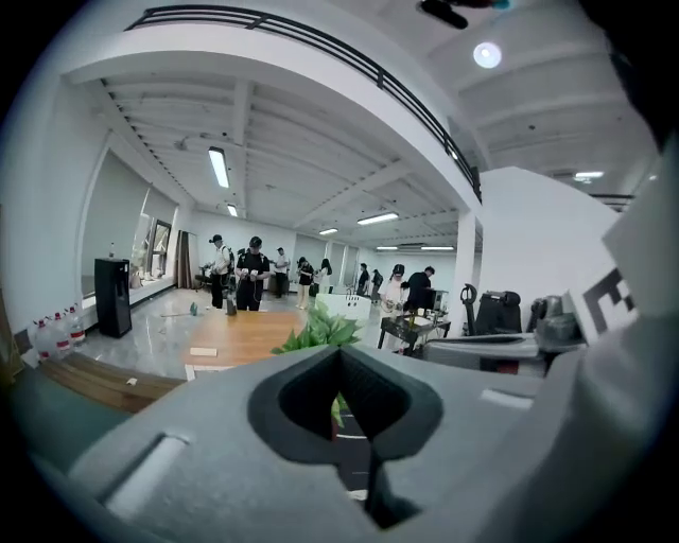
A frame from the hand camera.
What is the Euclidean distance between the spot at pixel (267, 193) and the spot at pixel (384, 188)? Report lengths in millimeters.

2614 millimeters.

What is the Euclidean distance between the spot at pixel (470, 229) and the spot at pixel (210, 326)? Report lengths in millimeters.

3721 millimeters.

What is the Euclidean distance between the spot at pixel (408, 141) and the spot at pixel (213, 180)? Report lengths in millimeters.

3703 millimeters.

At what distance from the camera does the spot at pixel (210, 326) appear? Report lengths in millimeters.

1135 millimeters.

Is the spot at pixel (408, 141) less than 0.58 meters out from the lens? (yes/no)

No.

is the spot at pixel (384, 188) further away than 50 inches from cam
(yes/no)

Yes.

